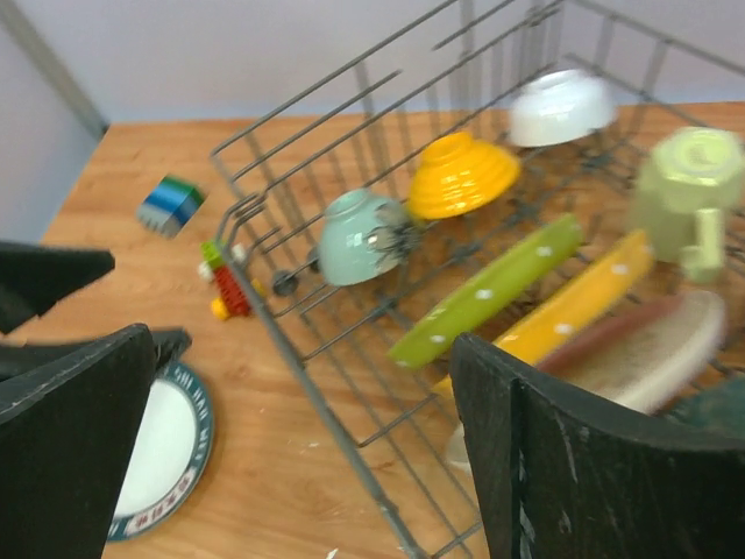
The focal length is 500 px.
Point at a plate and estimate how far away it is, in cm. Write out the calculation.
Pixel: (171, 448)
Endpoints: (148, 529), (194, 373)
Apparent span = √((194 - 148)² + (529 - 373)²) = 163 px
True span ≈ 16.1 cm
Distance = focal length × true span / apparent span = 500 × 16.1 / 163 = 49.4 cm
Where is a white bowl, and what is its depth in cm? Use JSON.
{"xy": [562, 107], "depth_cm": 51.9}
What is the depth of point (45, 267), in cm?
28.9
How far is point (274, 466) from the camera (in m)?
0.507
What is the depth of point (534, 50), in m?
0.622
